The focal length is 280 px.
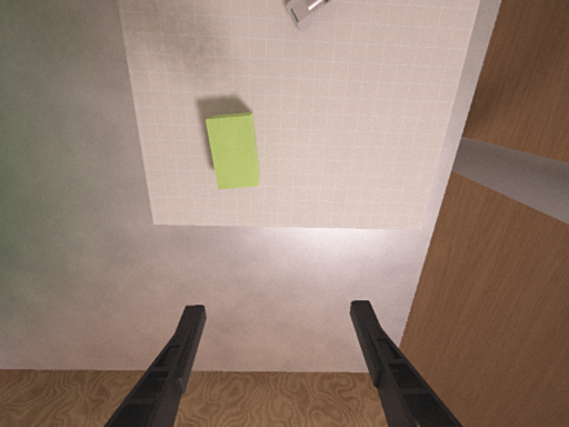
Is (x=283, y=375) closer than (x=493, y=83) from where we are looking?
Yes

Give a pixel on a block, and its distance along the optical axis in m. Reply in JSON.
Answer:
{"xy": [233, 150], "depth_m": 0.304}

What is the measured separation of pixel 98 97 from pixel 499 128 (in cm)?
113.8

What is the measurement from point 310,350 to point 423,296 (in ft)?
3.04

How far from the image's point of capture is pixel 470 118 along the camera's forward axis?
93.5cm

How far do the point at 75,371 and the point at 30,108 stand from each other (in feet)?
1.84

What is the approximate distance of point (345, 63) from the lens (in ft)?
1.05

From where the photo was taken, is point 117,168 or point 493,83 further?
point 493,83

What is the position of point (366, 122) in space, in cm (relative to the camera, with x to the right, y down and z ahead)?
(10.0, -11.1, 34.6)

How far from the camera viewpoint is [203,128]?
0.34m

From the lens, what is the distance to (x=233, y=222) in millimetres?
394

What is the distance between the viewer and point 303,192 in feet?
1.25

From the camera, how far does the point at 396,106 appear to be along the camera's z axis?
13.35 inches

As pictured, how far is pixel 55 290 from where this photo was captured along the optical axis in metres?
0.43

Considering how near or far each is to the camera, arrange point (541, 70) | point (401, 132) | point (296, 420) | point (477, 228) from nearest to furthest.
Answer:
point (401, 132) < point (296, 420) < point (541, 70) < point (477, 228)

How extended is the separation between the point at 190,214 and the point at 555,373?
203.8 centimetres

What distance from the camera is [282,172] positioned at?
36.8 cm

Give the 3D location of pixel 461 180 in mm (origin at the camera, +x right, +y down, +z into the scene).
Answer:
(641, -119, 1021)
